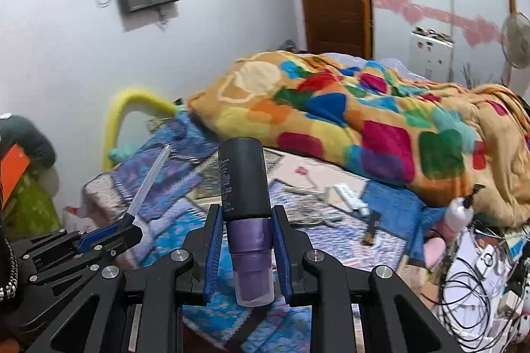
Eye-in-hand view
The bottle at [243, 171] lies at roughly 114 millimetres from the camera.
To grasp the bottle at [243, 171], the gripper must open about 22 millimetres.
